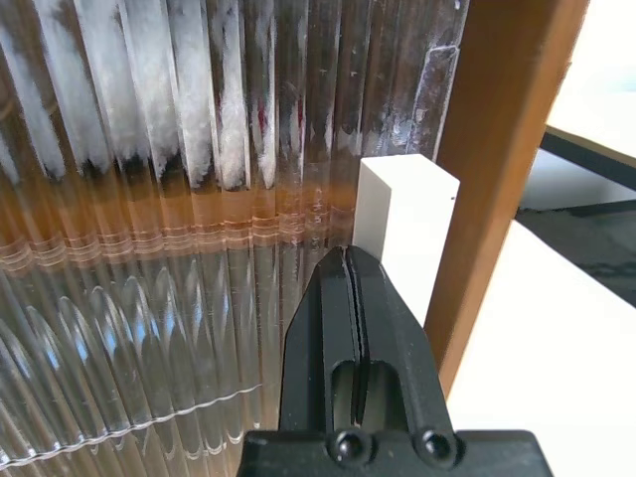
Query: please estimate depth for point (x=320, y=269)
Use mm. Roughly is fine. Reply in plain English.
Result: In this image, the depth of point (x=320, y=269) is roughly 91 millimetres.
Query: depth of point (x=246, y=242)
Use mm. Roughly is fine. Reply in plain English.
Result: The camera is separated from point (x=246, y=242) by 125 millimetres.
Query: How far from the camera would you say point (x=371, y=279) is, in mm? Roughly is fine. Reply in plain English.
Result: Along the camera's viewing axis, point (x=371, y=279) is 86 millimetres out.
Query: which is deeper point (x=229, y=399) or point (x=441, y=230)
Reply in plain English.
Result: Seen from the camera, of point (x=229, y=399) and point (x=441, y=230) the further one is point (x=229, y=399).
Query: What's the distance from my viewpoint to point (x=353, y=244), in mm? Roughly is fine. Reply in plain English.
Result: The range from the camera to point (x=353, y=244) is 113 millimetres.
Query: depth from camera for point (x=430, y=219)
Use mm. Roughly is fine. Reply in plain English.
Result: Point (x=430, y=219) has a depth from the camera of 93 millimetres.
